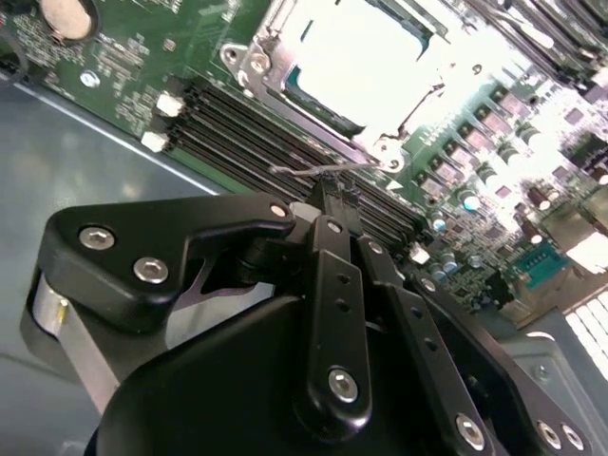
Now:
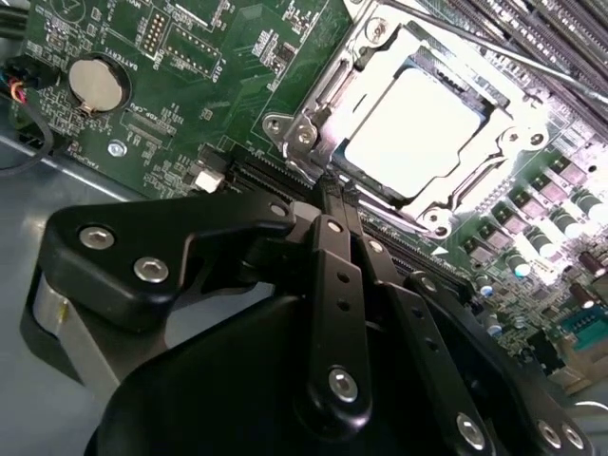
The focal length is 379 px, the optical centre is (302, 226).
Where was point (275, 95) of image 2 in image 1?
[230, 25]
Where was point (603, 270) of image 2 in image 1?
[548, 203]
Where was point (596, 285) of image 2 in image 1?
[546, 223]
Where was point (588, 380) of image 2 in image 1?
[537, 314]
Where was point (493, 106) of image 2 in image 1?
[432, 33]
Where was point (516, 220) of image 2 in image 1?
[462, 152]
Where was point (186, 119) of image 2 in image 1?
[151, 50]
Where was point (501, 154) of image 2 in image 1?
[443, 84]
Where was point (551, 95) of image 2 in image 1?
[487, 24]
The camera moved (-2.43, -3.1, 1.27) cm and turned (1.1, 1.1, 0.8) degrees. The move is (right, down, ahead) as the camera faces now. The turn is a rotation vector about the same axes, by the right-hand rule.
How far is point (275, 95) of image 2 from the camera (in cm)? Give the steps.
In image 1: (230, 25)
Lens distortion: small
With the camera's turn undone = (230, 25) rotated by (-1.1, -1.1, -0.8) degrees = (220, 35)
Parallax in y = 35 − 95 = -60 px
Pixels from centre = 35 − 226 = -191 px
Depth = (focal length × move down − pixels from centre × move ahead) / parallax = (379 × (-3.1) − (-191) × 1.27) / (-60) = (-1174.9 − (-242.57)) / (-60) = -932.33 / (-60) = 15.5 cm
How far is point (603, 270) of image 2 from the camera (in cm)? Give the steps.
In image 1: (548, 203)
Lens distortion: small
With the camera's turn undone = (548, 203) rotated by (-1.1, -1.1, -0.8) degrees = (537, 207)
Parallax in x = 537 − 603 = -66 px
Pixels from centre = 537 − 302 = 235 px
Depth = (focal length × move right − pixels from centre × move ahead) / parallax = (379 × (-2.43) − 235 × 1.27) / (-66) = (-920.97 − 298.45) / (-66) = -1219.42 / (-66) = 18.5 cm
